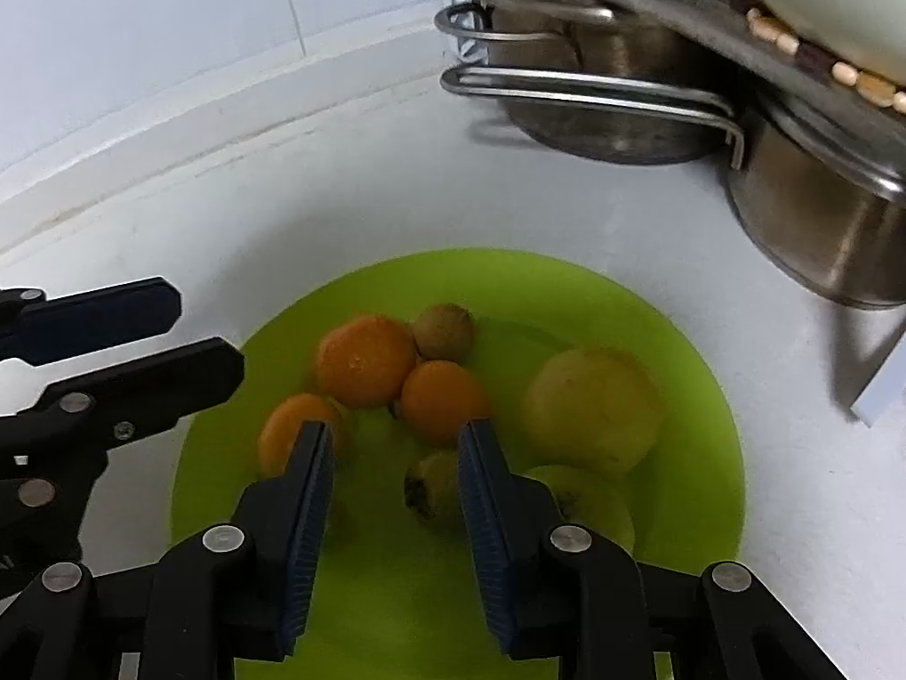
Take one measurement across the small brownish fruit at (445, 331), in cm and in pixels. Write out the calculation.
Real size: about 2.7 cm
Opposite edges: (410, 328), (474, 335)
Size in the image = sqrt((474 - 410)^2 + (335 - 328)^2) = 64 px
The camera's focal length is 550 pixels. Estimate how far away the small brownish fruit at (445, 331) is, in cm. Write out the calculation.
Depth = focal length * real size / size in the image = 550 * 2.7 / 64 = 23.2 cm
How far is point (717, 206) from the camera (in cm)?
28.0
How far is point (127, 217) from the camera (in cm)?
38.0
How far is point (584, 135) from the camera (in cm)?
30.8
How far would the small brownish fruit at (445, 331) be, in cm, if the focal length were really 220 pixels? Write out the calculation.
Depth = focal length * real size / size in the image = 220 * 2.7 / 64 = 9.3 cm
